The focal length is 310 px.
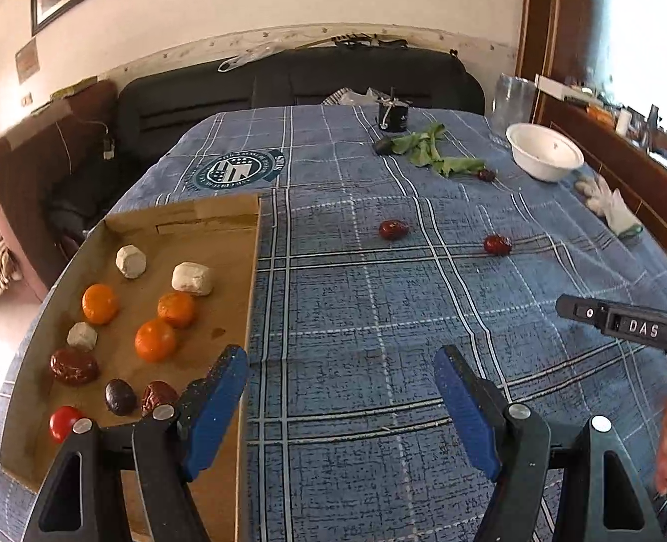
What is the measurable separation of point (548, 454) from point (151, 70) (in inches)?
77.34

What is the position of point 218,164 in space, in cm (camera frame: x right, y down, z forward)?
(-18.2, -16.5, 43.9)

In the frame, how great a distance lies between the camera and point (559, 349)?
7.88 inches

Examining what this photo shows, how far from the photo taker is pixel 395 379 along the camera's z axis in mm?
198

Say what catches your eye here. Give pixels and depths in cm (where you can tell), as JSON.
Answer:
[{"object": "cardboard tray", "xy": [251, 280]}, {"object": "small red fruit", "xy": [64, 423]}, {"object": "dark sofa", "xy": [293, 80], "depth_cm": 114.8}]

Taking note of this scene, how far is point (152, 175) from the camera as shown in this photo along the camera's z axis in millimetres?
416

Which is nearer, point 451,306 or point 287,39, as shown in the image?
point 451,306

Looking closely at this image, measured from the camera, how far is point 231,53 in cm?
122.3

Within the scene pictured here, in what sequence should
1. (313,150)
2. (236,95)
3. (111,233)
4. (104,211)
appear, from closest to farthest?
(111,233)
(313,150)
(104,211)
(236,95)

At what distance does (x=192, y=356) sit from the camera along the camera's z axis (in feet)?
0.676

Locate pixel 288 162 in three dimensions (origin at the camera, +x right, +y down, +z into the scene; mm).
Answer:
(-67, -161, 436)

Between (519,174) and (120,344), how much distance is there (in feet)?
1.821

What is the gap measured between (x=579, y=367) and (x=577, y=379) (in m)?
0.013

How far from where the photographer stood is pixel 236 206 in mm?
300

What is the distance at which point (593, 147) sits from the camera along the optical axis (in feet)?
2.096

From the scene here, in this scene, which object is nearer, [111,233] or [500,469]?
[500,469]

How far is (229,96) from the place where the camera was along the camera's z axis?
117.6 cm

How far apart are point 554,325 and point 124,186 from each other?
158.9cm
